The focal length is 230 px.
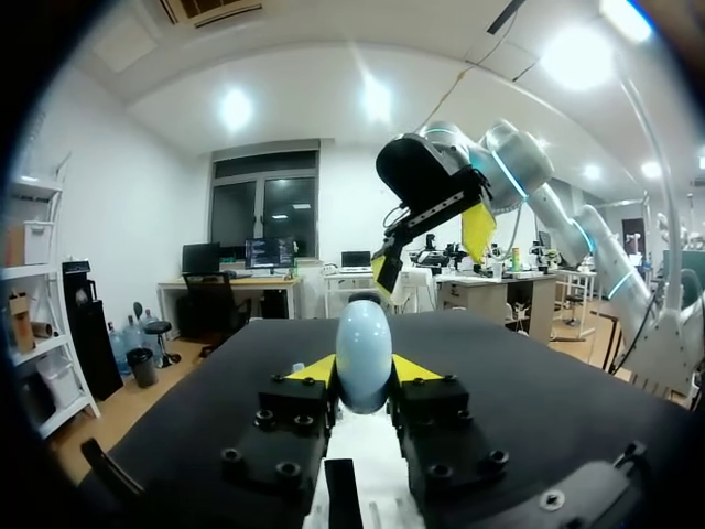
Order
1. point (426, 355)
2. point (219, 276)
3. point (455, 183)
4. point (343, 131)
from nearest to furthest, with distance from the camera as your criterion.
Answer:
point (455, 183) → point (426, 355) → point (219, 276) → point (343, 131)

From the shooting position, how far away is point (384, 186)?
2.752 metres

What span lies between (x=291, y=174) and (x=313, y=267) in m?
1.299

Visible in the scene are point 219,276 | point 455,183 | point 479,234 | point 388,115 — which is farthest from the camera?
point 388,115

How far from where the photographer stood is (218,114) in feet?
5.557

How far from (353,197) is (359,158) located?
56.0 cm

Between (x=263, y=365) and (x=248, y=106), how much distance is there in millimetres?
2511

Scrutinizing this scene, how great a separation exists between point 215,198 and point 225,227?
18.76 inches

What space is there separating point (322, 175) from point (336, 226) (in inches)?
27.07

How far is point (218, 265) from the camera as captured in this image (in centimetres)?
217.9

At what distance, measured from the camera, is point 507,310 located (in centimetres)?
157.7

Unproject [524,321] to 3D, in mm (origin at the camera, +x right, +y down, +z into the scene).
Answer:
(1383, 442, 1593)

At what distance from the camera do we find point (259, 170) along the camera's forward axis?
2.717 metres

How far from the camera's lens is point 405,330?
1.801 feet

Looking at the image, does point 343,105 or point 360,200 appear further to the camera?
point 360,200

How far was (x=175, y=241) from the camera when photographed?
2.071 meters

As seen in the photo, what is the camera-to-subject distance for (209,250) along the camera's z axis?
7.092 feet

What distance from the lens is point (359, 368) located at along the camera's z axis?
0.290ft

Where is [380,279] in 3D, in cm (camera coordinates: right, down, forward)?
(1.6, 0.9, 21.1)

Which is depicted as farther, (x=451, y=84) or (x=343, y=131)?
(x=343, y=131)

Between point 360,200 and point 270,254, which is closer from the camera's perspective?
point 270,254

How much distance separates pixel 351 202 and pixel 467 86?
74.71 inches

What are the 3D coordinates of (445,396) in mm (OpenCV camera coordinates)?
(29, 44, 68)
